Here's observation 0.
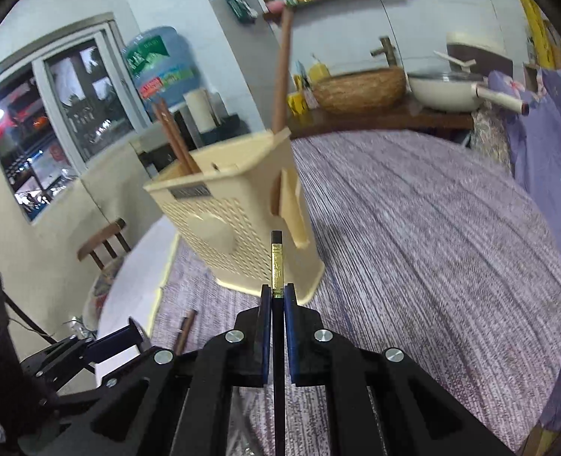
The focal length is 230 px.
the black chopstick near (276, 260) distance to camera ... 13 cm.
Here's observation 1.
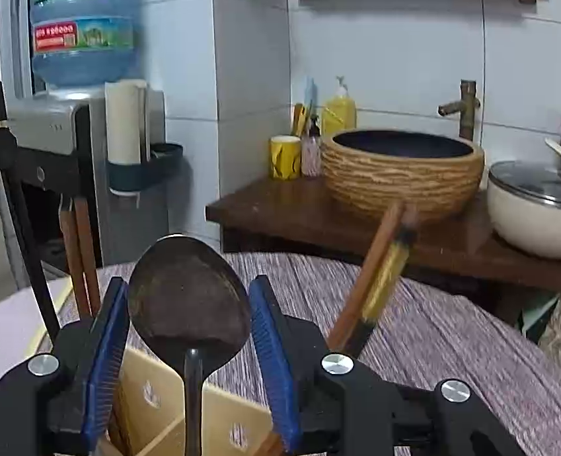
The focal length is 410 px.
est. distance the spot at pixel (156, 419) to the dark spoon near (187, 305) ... 15 cm.
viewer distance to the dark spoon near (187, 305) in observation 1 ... 11 cm.
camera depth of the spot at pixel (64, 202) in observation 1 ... 83 cm.
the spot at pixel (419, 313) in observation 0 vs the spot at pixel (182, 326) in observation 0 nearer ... The spot at pixel (419, 313) in observation 0.
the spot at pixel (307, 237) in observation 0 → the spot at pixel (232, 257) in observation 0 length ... 7 cm.
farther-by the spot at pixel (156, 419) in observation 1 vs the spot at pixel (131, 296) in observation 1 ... 11 cm.
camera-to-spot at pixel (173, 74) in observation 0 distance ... 69 cm.
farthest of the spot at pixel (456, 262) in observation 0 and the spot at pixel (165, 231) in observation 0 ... The spot at pixel (165, 231) in observation 0.
